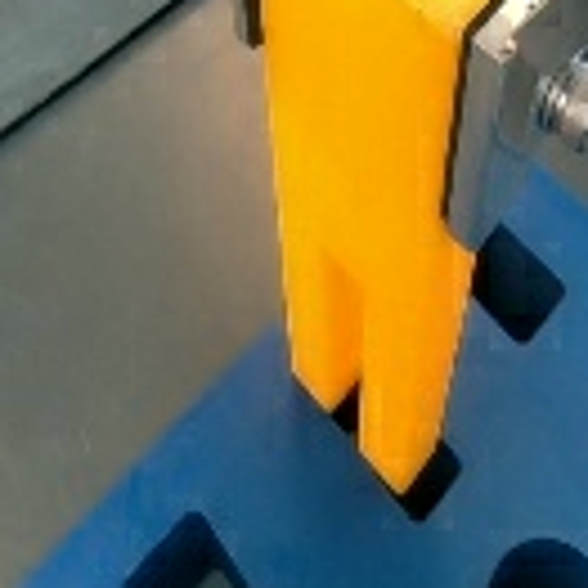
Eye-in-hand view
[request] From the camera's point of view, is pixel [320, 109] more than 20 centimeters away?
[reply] No.
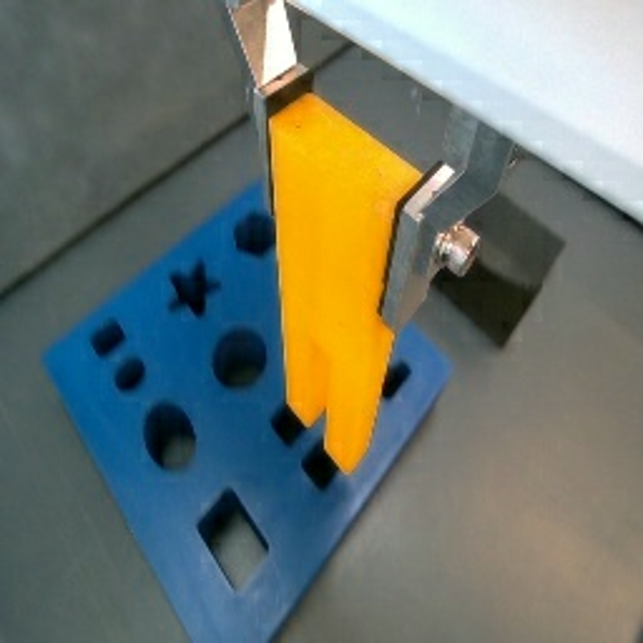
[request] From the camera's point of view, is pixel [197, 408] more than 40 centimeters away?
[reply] No.
